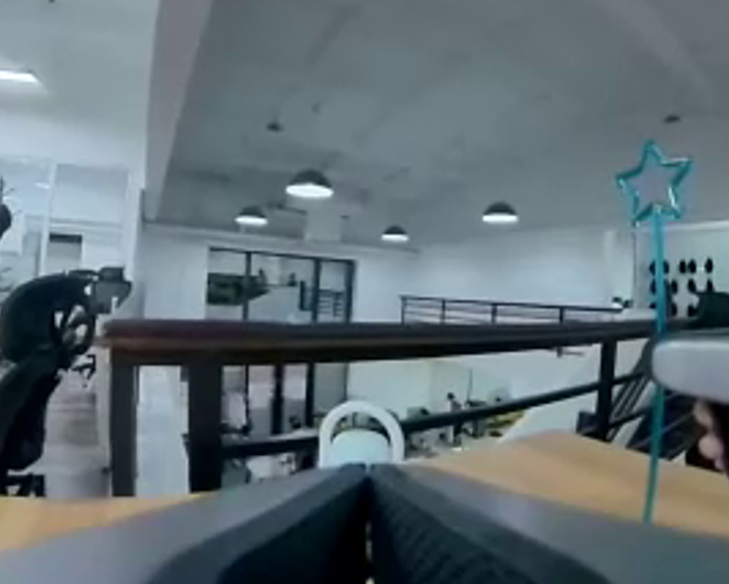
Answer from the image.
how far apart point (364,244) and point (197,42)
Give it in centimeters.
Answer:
Around 548.7 centimeters
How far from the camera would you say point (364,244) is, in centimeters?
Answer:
Around 705.8 centimeters
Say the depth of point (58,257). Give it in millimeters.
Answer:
Around 4230 millimeters
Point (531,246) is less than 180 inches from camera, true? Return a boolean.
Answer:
False
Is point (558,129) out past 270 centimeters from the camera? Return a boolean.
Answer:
True
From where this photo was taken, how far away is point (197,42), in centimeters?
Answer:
Around 163.6 centimeters
